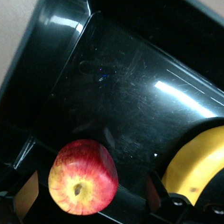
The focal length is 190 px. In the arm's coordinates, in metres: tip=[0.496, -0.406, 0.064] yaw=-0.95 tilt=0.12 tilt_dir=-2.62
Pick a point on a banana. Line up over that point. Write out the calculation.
Banana: pixel (207, 161)
Spot straight below the gripper: (92, 180)
Offset right in the picture ≈ 0.118 m
Offset up in the picture ≈ 0.004 m
Picture right, in the arm's axes = (cos(yaw), sin(yaw)) = (cos(-0.95), sin(-0.95)) = (0.582, -0.813)
Picture up, in the arm's axes = (-sin(yaw), cos(yaw)) = (0.813, 0.582)
Move = offset right × picture right + offset up × picture up = 0.118 × (0.582, -0.813) + 0.004 × (0.813, 0.582) = (0.072, -0.094) m
Target = tip + move = (0.496, -0.406) + (0.072, -0.094) = (0.568, -0.500) m
Length of the move = √(0.072² + (-0.094)²) = 0.118 m
Lined up to begin with (within 0.02 m)? 0.118 ≥ 0.02, so no
